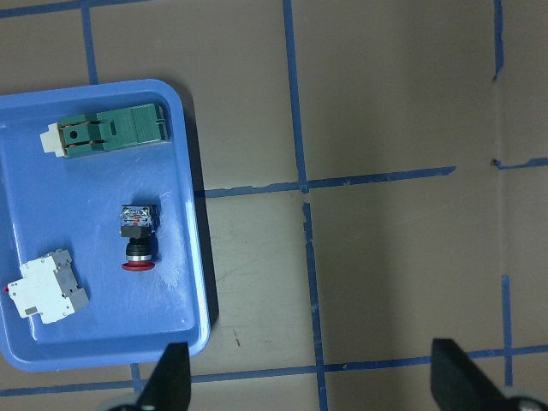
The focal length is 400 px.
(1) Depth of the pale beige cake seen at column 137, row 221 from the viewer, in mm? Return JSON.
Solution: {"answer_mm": null}
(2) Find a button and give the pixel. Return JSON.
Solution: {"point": [137, 240]}
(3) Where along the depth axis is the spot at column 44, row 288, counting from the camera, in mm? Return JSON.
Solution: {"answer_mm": 481}
